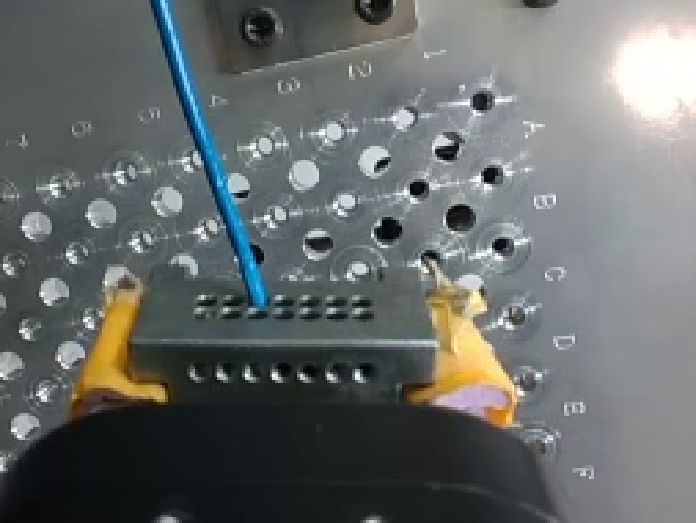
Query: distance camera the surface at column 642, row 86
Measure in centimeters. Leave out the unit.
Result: 23.9
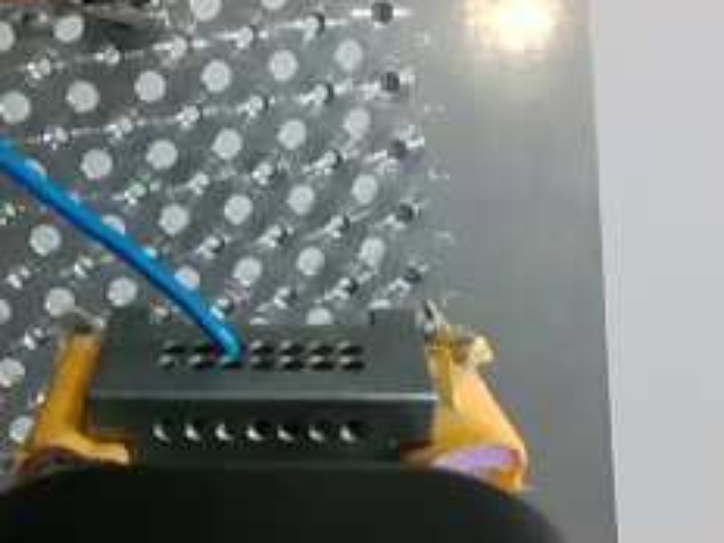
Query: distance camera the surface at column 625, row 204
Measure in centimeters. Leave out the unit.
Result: 35.2
